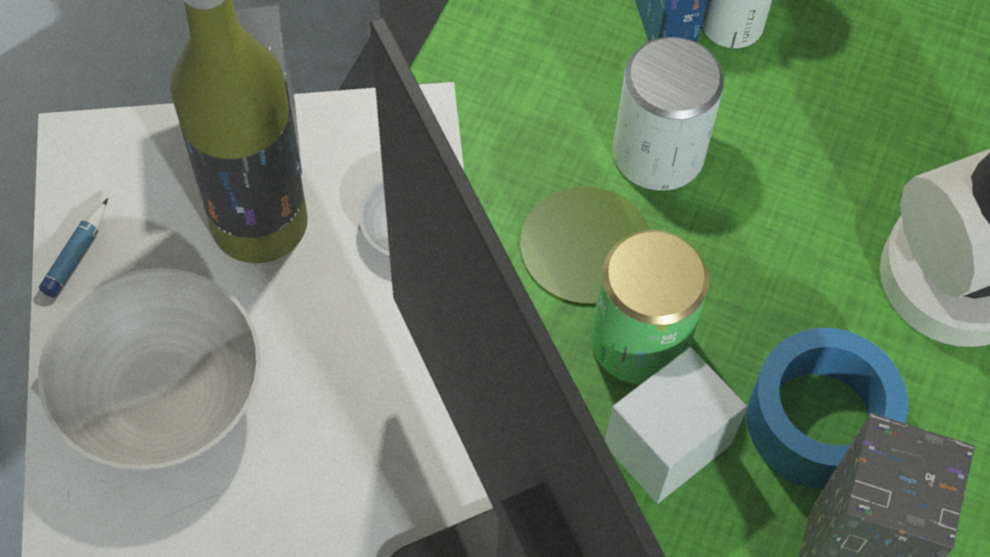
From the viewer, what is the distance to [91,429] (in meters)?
1.086

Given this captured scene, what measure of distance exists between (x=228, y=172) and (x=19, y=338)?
628mm

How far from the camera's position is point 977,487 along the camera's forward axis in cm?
110.0

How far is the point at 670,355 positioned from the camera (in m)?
1.091

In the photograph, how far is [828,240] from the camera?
46.99 inches

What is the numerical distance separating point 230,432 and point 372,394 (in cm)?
10.7

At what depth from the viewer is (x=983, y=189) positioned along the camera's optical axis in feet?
3.384

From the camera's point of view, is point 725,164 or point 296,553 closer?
point 296,553

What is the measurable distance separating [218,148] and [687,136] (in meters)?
0.350

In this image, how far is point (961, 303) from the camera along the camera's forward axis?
1.131m

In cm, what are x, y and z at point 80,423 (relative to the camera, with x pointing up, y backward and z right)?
(-10.3, -108.4, -29.5)

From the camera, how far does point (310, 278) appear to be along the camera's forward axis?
1.166m

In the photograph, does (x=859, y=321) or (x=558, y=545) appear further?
(x=859, y=321)

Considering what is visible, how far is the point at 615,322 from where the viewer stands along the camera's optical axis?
3.488 feet

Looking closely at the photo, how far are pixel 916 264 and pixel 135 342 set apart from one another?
1.924 ft

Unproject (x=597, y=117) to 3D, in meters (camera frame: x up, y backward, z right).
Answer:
(0.132, -1.243, 0.084)
